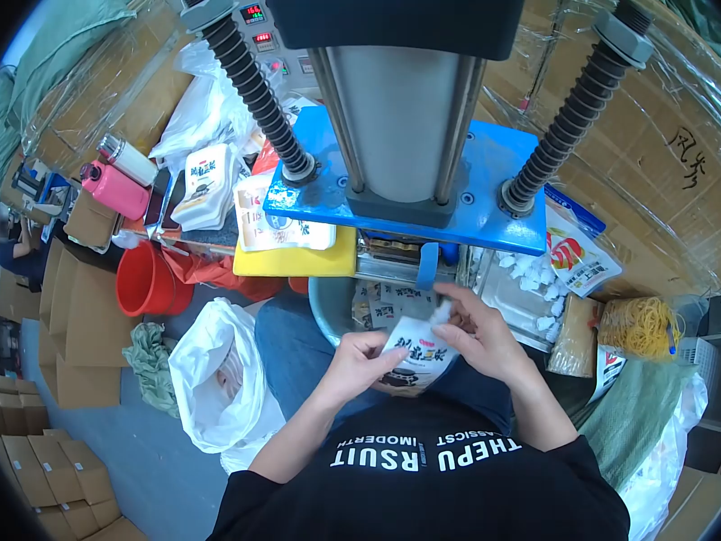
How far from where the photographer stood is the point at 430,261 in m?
0.366

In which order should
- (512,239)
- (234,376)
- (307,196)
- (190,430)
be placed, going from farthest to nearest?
1. (234,376)
2. (190,430)
3. (307,196)
4. (512,239)

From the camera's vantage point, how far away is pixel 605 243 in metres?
0.237

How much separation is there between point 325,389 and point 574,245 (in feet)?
1.179

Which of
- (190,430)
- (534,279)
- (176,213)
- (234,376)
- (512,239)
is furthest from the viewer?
(234,376)

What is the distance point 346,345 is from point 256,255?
22.4 centimetres

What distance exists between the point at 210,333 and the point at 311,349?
0.406 m

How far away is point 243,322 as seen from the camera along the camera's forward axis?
0.679 metres

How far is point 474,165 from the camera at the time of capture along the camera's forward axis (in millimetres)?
201

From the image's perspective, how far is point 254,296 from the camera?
1.201 metres

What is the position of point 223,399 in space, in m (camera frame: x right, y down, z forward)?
(-0.568, 0.530, 0.952)

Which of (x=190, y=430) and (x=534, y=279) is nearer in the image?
(x=534, y=279)

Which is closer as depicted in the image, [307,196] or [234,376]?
[307,196]

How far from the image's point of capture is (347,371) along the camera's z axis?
1.006ft

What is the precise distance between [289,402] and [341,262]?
28.1cm

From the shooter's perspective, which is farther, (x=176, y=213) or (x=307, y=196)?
(x=176, y=213)

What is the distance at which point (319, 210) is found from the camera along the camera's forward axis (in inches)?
8.30

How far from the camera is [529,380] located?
0.809 ft

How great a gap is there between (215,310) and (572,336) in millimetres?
810

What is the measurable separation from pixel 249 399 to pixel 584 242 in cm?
79.0

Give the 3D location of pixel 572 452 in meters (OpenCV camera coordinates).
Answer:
(0.240, 0.213, 0.195)

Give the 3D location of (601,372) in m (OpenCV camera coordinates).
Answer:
(0.379, 0.167, 0.293)

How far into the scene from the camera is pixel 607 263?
0.257 metres
